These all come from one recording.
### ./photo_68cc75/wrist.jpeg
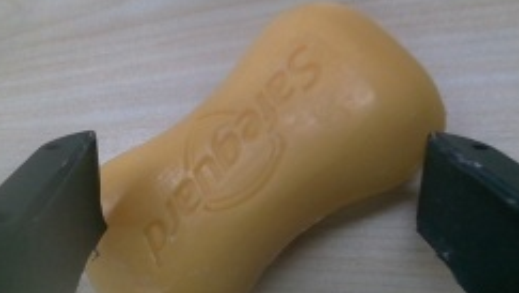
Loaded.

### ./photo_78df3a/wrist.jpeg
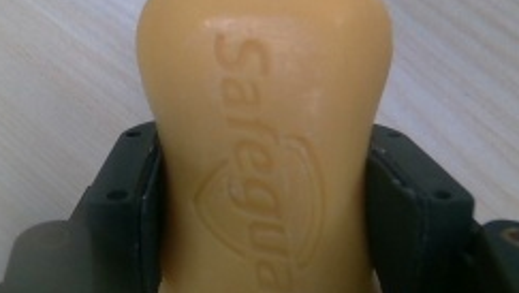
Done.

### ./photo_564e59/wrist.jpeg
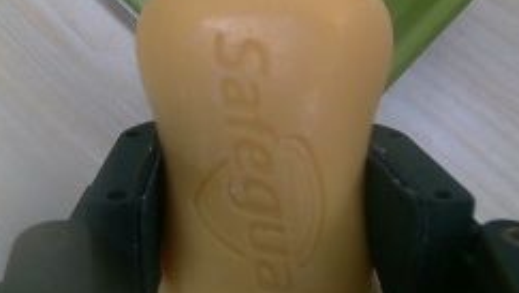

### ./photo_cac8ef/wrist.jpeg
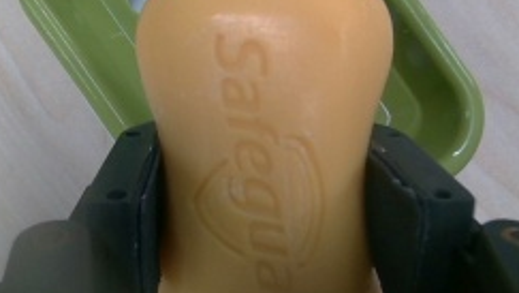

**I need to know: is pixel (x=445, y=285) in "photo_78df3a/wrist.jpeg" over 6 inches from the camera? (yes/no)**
no

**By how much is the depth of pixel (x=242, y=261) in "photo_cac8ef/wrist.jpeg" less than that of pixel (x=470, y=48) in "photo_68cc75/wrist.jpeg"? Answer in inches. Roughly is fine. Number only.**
2

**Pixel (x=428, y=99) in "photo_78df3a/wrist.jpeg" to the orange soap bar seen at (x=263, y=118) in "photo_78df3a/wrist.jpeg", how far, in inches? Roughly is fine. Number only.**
5

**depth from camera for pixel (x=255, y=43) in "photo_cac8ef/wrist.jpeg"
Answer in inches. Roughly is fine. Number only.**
3

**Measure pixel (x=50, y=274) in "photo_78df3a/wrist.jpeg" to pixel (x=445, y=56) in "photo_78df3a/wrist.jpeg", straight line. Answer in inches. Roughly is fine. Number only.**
6

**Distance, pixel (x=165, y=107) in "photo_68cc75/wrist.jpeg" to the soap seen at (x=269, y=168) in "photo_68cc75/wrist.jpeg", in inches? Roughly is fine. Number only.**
2

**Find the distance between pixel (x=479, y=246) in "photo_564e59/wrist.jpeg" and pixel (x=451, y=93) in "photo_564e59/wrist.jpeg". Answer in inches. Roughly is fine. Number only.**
5

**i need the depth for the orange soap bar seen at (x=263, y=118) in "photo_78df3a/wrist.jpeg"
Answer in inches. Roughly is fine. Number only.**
3

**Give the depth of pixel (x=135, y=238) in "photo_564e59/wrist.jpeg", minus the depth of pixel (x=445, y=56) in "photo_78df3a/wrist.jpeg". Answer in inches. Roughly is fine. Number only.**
-4

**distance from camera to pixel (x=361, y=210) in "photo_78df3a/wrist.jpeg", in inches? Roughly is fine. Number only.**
3

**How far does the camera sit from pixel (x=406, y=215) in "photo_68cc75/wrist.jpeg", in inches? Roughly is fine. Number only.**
5

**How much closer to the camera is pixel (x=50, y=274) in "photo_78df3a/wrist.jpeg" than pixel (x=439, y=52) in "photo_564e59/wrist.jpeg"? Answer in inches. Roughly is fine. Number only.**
5

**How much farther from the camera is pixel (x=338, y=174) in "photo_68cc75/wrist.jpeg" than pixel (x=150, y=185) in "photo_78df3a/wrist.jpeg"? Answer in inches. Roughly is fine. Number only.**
1

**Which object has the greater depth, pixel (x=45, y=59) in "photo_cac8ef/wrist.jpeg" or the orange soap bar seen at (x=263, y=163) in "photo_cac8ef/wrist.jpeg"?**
pixel (x=45, y=59) in "photo_cac8ef/wrist.jpeg"

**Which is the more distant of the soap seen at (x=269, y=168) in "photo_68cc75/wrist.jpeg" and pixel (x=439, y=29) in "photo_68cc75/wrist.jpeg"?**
pixel (x=439, y=29) in "photo_68cc75/wrist.jpeg"

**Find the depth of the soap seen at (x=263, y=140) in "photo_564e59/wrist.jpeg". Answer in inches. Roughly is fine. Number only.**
3

